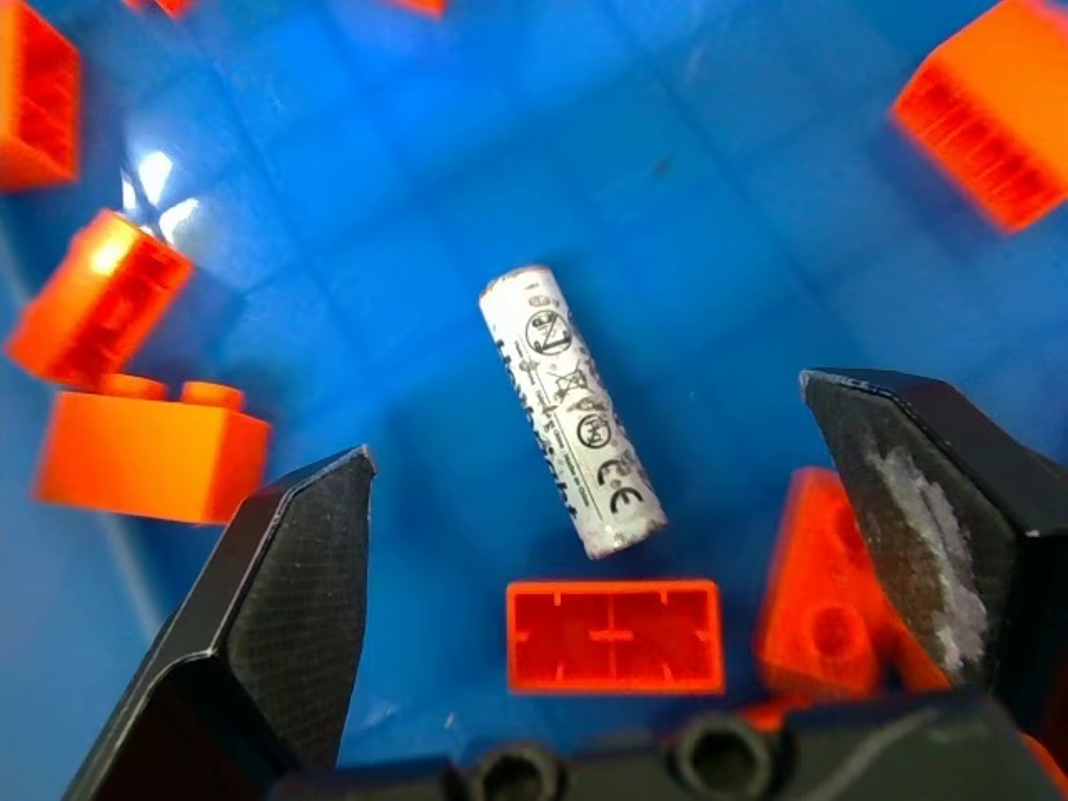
<question>teleop here, will the battery fit between the pads at 0.035 meters open?</question>
<answer>yes</answer>
<question>What's the overall length of the battery? Roughly is fine.</question>
<answer>0.05 meters</answer>
